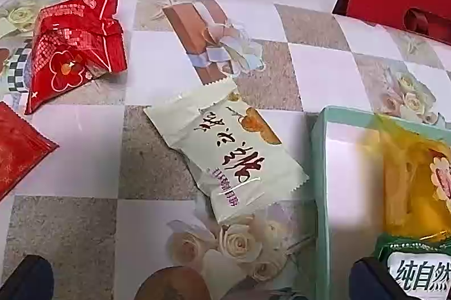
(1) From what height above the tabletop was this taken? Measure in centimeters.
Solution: 17.7
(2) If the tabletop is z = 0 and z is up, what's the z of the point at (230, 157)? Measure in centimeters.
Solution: 1.8
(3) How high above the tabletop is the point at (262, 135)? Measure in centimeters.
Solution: 1.9
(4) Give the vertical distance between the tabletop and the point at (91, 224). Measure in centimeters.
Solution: 0.0
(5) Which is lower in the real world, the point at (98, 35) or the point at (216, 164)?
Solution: point at (216, 164)
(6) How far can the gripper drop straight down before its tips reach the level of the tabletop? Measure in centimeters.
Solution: 4.8
